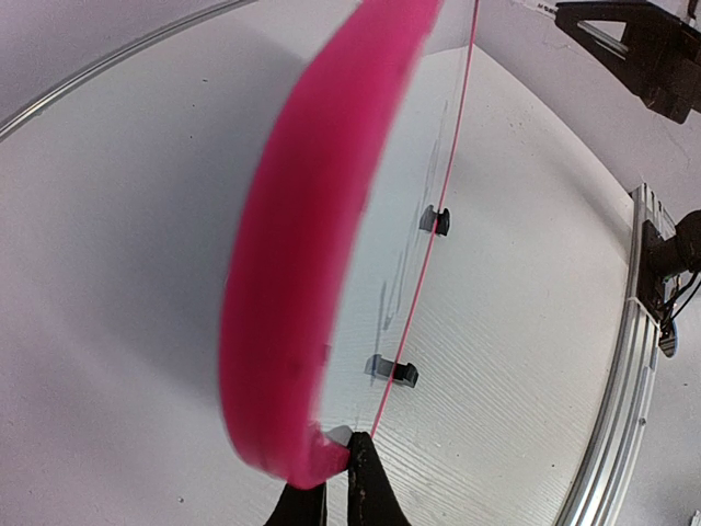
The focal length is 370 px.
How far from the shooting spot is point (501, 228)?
40.5 centimetres

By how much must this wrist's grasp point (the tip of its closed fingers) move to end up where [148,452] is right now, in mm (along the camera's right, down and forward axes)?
(-139, 89, 125)

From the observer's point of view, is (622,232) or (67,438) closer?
(67,438)

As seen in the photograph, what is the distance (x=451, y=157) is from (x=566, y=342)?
26.1 centimetres

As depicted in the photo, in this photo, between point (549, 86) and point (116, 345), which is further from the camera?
point (549, 86)

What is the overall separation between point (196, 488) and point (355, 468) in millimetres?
217

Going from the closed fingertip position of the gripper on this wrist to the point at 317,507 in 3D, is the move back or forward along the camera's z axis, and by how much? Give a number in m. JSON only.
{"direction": "back", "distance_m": 0.034}

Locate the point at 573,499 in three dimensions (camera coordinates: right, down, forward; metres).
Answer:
(0.256, 0.267, 0.294)

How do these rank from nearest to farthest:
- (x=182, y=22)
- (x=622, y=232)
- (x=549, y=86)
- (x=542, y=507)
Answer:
(x=542, y=507), (x=182, y=22), (x=622, y=232), (x=549, y=86)

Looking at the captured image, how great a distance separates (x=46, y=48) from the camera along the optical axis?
0.28m

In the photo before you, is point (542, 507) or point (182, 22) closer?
point (542, 507)

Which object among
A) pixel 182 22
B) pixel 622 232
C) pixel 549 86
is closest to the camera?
pixel 182 22

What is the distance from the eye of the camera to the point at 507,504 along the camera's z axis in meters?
0.28

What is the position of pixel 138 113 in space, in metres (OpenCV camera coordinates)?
(-0.205, -0.145, 0.321)

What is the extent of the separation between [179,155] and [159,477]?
273 mm

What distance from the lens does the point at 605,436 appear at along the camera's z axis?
333 millimetres

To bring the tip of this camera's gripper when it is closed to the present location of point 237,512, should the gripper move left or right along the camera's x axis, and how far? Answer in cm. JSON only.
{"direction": "left", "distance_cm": 7.6}

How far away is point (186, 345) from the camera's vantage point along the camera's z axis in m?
0.26

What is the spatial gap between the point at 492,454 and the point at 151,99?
1.601 ft

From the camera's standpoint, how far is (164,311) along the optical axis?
26.2cm

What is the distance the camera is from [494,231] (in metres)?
0.40

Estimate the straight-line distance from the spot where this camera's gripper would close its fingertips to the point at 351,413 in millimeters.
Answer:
196

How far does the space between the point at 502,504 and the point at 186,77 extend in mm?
547

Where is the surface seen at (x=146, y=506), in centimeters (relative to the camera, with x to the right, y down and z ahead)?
(-14.0, 18.0, 20.1)

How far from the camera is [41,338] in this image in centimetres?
22.0

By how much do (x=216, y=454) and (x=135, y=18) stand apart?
48.3 cm

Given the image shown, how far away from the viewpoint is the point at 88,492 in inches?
7.47
